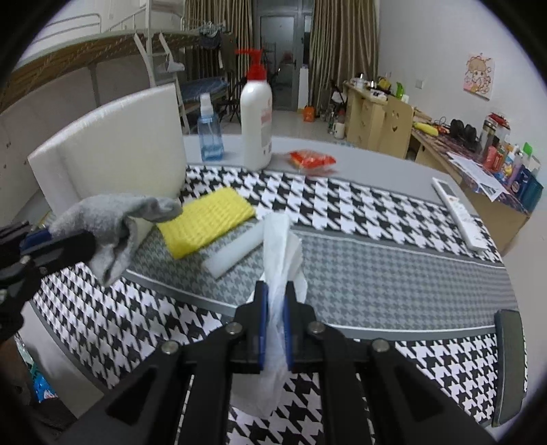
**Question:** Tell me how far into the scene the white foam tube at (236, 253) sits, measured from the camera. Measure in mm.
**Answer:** 205 mm

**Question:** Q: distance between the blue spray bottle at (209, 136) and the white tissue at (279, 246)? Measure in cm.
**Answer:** 30.6 cm

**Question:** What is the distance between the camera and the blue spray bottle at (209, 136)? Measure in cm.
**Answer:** 33.3 cm

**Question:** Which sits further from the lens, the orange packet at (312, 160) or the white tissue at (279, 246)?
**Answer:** the orange packet

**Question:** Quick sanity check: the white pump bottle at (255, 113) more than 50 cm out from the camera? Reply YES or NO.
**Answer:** NO

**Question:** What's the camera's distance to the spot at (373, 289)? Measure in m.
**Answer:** 0.187 m

